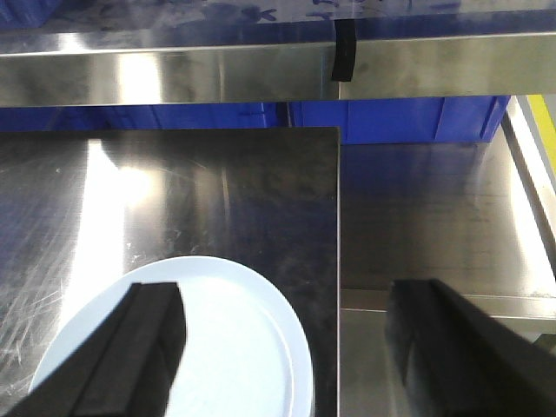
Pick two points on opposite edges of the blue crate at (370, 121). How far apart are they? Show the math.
Real span ≈ 44.8 cm
Opposite edges: (292, 123), (501, 118)
Apparent span = √((501 − 292)² + (123 − 118)²) = 209 px
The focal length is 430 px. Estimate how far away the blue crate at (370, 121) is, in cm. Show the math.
Distance from the camera = focal length × real span ÷ apparent span = 430 × 44.8 ÷ 209 = 92.2 cm
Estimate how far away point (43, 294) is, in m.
0.352
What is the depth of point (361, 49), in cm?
36.3
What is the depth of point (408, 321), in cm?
9.7
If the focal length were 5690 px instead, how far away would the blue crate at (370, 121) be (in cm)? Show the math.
Distance from the camera = focal length × real span ÷ apparent span = 5690 × 44.8 ÷ 209 = 1219.7 cm
